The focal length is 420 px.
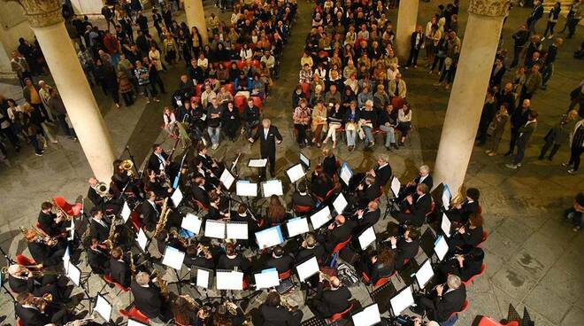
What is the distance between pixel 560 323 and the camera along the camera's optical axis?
6855 millimetres

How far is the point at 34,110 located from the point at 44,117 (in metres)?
1.32

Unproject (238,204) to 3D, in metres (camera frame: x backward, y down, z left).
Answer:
(-9.47, 0.93, 1.21)

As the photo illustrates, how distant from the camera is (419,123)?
12023 millimetres

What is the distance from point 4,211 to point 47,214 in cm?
277

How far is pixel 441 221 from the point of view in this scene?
7.39 meters

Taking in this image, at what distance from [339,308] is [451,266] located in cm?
211

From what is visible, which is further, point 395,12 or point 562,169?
point 395,12

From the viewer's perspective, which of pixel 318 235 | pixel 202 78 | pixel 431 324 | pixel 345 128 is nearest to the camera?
pixel 431 324

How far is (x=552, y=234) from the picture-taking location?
845 cm

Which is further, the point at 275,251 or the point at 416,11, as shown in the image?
the point at 416,11

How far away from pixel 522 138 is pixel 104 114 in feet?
38.5

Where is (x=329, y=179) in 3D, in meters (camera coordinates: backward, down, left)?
(-8.67, 0.34, -0.78)

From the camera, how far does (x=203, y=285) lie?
656cm

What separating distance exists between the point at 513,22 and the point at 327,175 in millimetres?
14772

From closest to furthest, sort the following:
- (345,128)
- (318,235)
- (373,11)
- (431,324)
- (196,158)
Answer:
(431,324)
(318,235)
(196,158)
(345,128)
(373,11)

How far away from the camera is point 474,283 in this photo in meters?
7.54

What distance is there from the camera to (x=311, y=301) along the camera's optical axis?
6691 millimetres

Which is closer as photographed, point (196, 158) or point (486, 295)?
point (486, 295)

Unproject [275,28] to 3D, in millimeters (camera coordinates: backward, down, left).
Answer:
(-16250, -5186, 633)

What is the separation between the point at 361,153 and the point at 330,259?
3973 mm

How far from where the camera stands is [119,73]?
12.8m

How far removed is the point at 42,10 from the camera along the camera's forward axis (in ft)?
24.8
